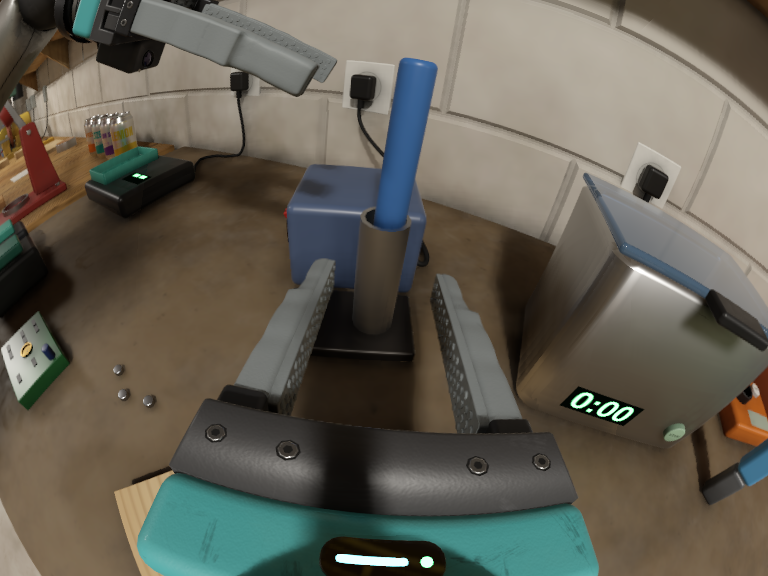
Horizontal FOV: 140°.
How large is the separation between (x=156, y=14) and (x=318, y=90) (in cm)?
43.2

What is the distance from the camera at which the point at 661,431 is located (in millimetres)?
178

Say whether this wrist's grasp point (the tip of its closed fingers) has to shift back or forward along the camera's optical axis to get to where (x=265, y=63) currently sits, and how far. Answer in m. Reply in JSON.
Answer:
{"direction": "back", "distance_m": 0.064}

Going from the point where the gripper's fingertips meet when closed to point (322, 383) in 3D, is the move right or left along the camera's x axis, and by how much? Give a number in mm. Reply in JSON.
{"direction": "left", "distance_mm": 47}

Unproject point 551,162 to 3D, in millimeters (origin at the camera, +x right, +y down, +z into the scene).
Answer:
(239, -179, 381)

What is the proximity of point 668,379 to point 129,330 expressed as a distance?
1.477 feet

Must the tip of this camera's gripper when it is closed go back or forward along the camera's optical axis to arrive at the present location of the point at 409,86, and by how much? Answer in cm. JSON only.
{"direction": "back", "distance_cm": 3.0}

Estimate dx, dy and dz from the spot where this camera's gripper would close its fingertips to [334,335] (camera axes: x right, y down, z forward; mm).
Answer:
(-40, 42, 81)

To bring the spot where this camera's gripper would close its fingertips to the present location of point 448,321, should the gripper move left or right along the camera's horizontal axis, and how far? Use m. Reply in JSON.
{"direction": "right", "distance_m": 0.026}

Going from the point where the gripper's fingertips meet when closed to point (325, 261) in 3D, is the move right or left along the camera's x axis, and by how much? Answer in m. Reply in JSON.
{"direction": "left", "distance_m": 0.030}

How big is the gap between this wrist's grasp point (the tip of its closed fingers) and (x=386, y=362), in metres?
0.104

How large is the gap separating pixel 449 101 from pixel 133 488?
21.15 inches

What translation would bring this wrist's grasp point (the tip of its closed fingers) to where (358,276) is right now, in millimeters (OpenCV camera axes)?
(-18, -4, 56)

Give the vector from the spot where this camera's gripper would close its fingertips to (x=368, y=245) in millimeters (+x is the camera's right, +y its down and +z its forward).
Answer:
(-10, -23, 32)

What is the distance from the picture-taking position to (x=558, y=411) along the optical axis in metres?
0.213

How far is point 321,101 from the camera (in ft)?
1.524

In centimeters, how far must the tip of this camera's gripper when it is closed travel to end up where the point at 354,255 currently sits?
11.5

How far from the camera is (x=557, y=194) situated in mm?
405

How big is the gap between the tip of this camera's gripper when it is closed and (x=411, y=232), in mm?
106

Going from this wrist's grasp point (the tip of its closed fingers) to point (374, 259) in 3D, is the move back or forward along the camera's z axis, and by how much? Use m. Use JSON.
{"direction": "forward", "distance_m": 0.037}
